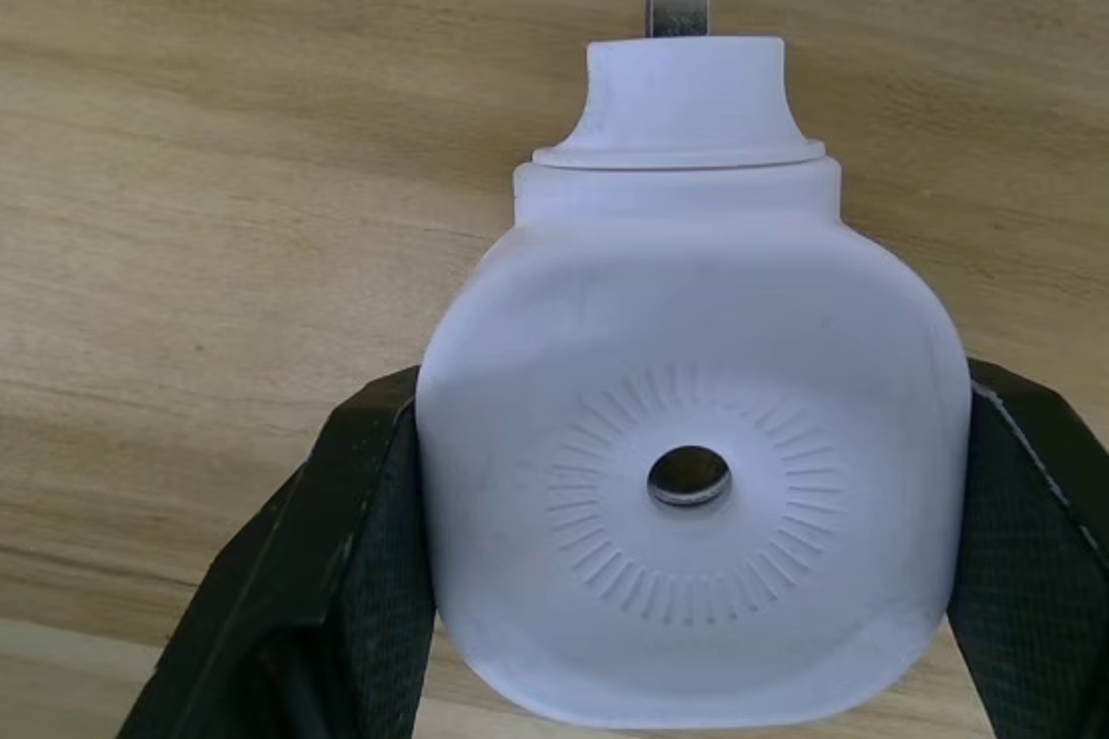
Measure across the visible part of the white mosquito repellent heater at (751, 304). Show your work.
Physical span ≈ 4.9 cm
Edges: (453, 304), (939, 304)
Apparent span = 939 - 453 = 486 px
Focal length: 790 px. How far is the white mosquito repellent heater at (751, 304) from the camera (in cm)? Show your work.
Distance from the camera = focal length × physical span / apparent span = 790 × 4.9 / 486 = 8.0 cm
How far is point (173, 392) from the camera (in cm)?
12.5
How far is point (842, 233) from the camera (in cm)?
7.8
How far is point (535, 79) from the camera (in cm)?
10.9
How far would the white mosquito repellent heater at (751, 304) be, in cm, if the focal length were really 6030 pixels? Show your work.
Distance from the camera = focal length × physical span / apparent span = 6030 × 4.9 / 486 = 60.8 cm
